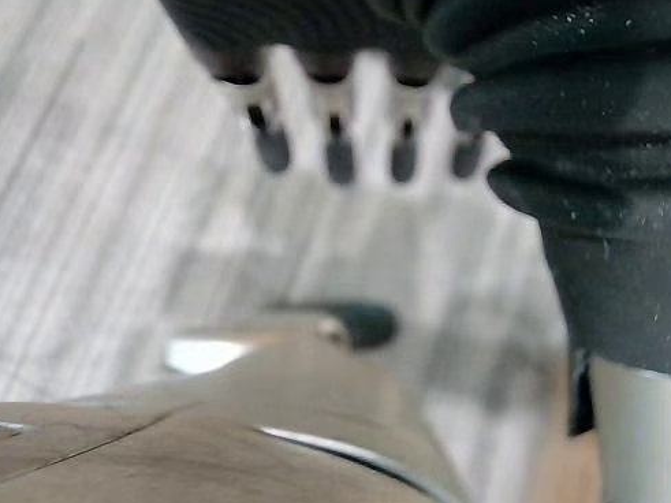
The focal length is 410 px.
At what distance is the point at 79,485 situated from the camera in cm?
8.5

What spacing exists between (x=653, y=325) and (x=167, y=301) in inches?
19.78

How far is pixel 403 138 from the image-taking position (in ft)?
0.581

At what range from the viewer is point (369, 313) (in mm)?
517

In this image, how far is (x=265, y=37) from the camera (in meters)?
0.106

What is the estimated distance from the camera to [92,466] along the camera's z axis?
0.093 metres

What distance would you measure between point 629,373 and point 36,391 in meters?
0.568

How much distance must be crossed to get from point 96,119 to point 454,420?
576 millimetres

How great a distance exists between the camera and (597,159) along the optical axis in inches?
2.00

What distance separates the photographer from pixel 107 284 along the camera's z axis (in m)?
0.491

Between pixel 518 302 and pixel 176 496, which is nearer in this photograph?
pixel 176 496

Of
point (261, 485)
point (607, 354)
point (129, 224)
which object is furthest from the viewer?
point (129, 224)

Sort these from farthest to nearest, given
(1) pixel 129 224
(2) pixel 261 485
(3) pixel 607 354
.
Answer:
(1) pixel 129 224 > (2) pixel 261 485 > (3) pixel 607 354

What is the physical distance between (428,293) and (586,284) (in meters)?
0.480

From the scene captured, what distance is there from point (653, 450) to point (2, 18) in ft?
2.360

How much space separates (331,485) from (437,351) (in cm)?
44.9

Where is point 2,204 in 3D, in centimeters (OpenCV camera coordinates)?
(-37.9, -5.3, 49.4)

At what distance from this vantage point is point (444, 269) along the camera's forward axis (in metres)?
0.537

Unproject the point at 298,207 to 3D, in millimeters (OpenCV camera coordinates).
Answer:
(-45, -55, 522)

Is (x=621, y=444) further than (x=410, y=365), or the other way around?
(x=410, y=365)

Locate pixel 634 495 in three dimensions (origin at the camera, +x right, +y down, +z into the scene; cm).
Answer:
(5.4, 4.4, 7.2)

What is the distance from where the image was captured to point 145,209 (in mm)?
507

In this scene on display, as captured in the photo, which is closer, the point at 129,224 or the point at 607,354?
the point at 607,354
